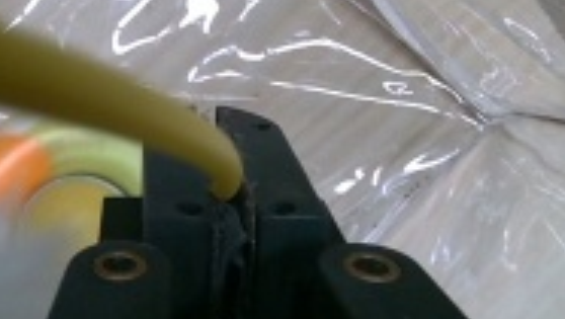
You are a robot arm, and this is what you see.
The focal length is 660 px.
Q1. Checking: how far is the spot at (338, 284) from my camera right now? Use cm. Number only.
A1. 7.4

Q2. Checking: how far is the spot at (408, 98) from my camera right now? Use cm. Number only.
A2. 28.3

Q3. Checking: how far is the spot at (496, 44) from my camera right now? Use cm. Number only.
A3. 30.0

